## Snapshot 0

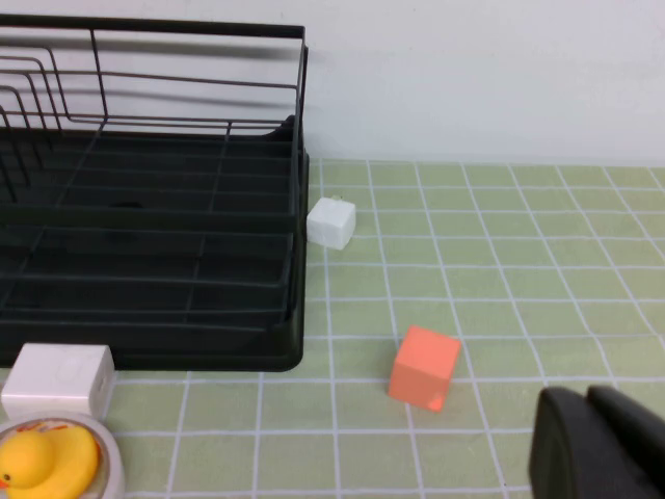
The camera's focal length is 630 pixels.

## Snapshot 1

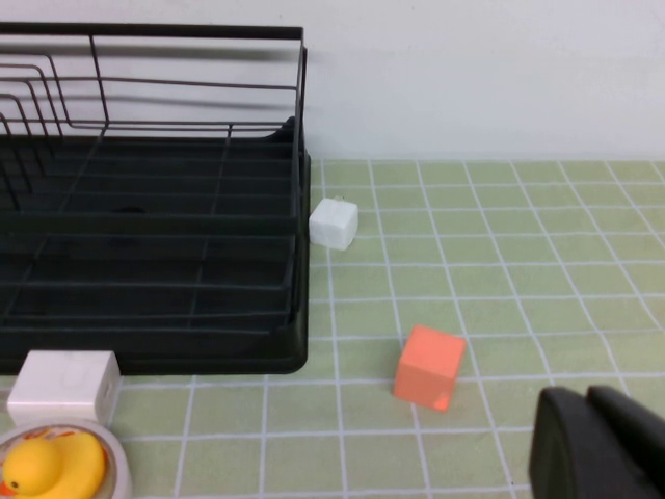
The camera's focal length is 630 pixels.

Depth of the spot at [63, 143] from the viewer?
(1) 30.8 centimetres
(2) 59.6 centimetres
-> (2)
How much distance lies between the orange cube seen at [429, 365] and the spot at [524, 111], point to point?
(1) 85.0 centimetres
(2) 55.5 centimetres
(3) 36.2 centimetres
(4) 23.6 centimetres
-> (3)
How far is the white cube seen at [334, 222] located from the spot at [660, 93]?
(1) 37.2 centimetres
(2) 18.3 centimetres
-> (1)
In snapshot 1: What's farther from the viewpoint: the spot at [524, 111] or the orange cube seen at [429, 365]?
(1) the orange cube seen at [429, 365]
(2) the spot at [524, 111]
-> (2)
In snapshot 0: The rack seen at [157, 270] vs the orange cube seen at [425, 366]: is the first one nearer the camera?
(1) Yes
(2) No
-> (2)
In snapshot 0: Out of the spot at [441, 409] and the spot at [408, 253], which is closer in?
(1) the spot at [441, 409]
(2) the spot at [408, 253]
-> (1)
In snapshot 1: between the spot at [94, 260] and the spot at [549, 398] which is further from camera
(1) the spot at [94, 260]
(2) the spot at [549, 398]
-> (1)
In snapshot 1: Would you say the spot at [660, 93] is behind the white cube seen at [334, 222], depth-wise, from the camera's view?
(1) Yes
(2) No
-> (1)
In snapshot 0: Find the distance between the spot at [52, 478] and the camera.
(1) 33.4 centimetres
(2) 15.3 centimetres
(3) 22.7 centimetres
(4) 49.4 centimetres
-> (1)
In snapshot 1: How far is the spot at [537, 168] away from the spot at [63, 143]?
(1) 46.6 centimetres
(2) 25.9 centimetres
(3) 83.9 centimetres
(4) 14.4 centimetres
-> (1)
